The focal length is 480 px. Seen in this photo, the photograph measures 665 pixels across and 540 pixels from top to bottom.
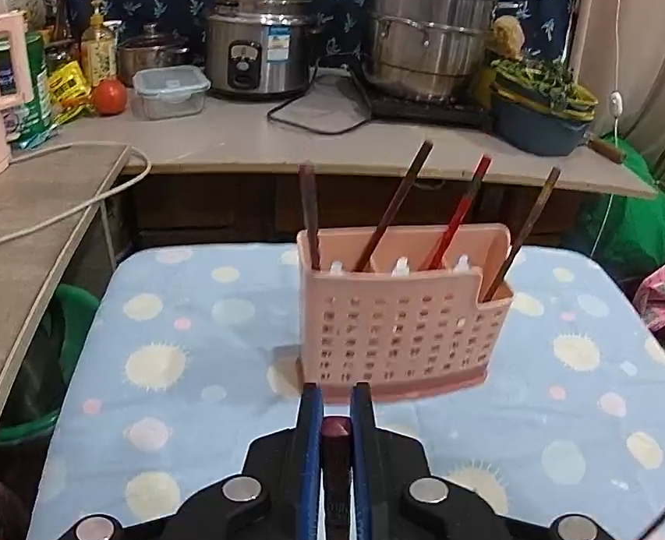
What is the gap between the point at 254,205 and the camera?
3.023ft

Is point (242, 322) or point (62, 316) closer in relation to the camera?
point (242, 322)

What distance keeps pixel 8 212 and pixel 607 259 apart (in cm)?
126.1

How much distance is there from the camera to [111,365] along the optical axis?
0.44 metres

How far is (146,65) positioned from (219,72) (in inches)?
9.00

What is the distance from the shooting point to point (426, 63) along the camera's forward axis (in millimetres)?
895

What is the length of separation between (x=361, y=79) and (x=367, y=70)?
54 mm

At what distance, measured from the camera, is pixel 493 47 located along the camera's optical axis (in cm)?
102.5

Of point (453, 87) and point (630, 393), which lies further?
point (453, 87)

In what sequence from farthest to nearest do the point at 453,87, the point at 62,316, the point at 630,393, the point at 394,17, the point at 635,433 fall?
the point at 453,87 → the point at 394,17 → the point at 62,316 → the point at 630,393 → the point at 635,433

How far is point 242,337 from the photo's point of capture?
0.49 meters

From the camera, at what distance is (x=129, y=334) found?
1.557ft

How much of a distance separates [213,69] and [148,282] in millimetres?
602

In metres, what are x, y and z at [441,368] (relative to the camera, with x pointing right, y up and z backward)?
(0.100, -0.090, -0.425)

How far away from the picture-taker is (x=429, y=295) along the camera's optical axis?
36.6 centimetres

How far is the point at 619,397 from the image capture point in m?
0.44

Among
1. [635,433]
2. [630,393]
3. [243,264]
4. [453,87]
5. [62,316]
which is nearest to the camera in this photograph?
[635,433]

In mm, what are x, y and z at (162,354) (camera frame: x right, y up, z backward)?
(-171, -85, -457)

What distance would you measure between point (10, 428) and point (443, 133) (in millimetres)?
936

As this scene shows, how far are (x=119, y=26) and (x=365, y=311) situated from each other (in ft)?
3.92

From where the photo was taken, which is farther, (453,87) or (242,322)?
(453,87)

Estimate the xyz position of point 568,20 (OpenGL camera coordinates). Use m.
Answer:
(0.656, 0.695, -1.088)

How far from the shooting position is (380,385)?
16.62 inches
